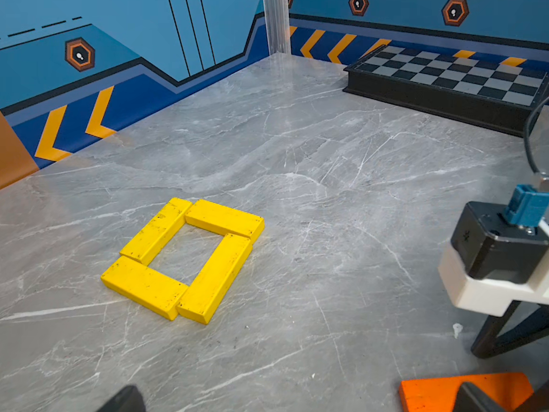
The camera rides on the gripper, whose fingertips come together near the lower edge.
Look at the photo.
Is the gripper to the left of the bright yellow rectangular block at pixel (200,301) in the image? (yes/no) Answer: No.
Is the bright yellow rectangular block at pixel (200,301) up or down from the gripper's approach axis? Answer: Down.
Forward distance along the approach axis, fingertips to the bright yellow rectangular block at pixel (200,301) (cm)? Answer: 16.4cm.
